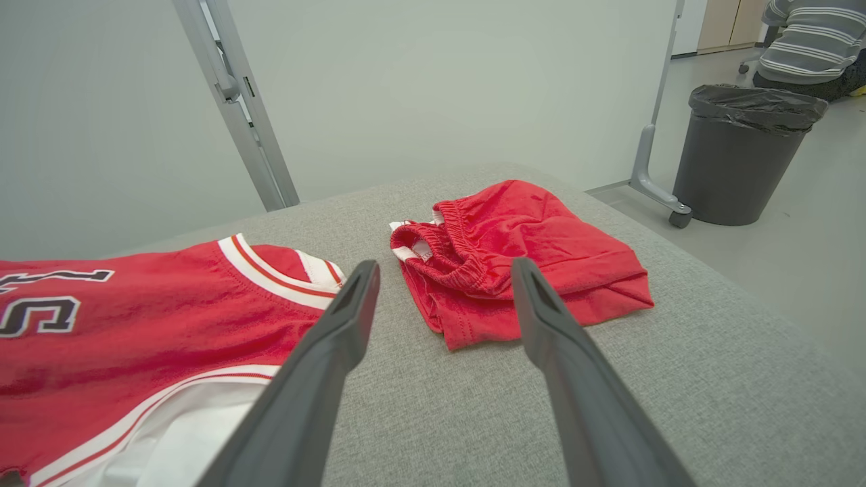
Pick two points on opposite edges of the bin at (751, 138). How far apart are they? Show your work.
Physical size ~ 37.0 cm
Edges: (738, 225), (760, 88)
Size in the image = sqrt((760 - 738)**2 + (225 - 88)**2) = 139 px
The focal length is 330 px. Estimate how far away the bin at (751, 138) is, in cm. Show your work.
Depth = focal length * physical size / size in the image = 330 * 37.0 / 139 = 87.8 cm
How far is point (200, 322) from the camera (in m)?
0.217
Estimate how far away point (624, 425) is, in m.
0.061
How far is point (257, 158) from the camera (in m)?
0.674
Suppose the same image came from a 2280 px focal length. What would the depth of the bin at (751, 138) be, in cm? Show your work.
Depth = focal length * physical size / size in the image = 2280 * 37.0 / 139 = 606.9 cm
